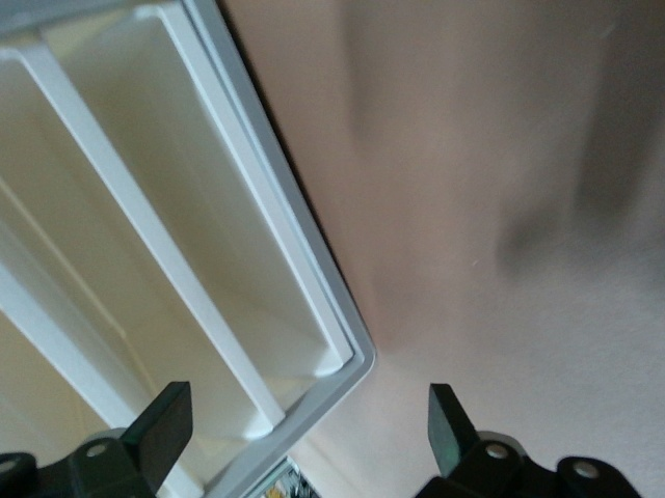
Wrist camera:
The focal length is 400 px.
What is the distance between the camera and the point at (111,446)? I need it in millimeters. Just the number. 108
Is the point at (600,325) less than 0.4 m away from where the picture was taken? yes
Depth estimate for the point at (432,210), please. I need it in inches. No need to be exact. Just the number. 7
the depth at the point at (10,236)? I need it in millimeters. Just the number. 198
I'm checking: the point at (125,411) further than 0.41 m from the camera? no
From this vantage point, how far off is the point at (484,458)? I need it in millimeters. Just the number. 103
